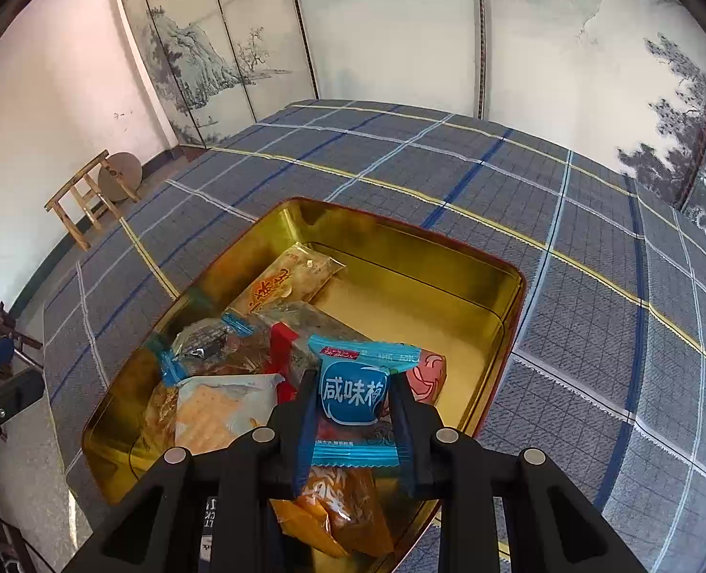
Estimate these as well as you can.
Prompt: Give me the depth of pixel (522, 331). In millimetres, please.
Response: 172 mm

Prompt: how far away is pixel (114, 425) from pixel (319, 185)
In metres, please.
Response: 0.295 m

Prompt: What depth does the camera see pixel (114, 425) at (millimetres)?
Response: 128 mm

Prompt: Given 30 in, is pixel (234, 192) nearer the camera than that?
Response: yes

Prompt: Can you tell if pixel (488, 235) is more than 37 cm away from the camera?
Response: no

